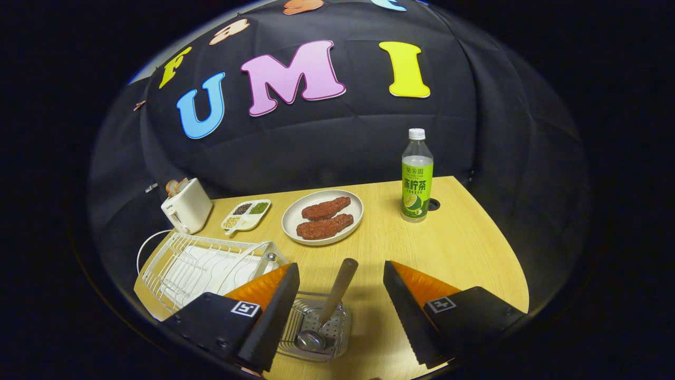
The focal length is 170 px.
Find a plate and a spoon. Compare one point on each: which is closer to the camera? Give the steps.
Plate: pixel (290, 219), depth ≈ 41.3 cm
Spoon: pixel (329, 308), depth ≈ 12.7 cm
Comparison: 12.7 < 41.3
Closer: spoon
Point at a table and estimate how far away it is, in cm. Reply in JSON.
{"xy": [463, 248], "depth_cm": 23.4}
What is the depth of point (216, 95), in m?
0.42
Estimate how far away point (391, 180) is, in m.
0.64
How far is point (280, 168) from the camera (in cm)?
61.8
